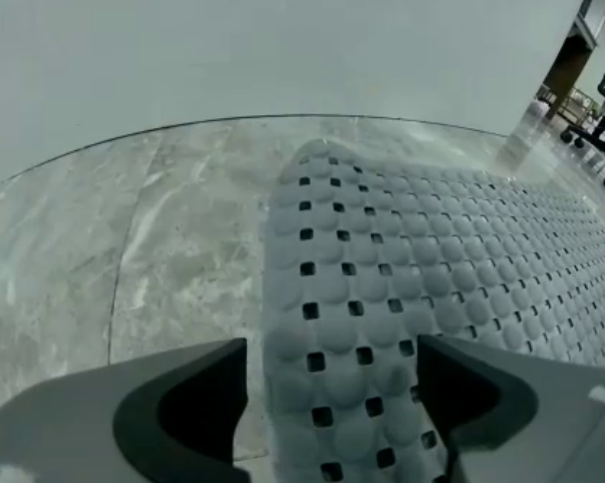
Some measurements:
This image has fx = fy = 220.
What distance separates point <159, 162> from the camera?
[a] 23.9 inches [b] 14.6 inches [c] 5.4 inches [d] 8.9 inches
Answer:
d
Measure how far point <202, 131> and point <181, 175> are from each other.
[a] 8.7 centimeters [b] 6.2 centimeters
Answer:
a
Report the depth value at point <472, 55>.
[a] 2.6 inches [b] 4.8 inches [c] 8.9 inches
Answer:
c
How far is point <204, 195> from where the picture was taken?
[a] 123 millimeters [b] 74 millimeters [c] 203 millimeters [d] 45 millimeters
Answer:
c
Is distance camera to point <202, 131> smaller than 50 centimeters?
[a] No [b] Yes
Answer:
b
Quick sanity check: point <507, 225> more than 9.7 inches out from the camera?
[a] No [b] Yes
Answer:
a
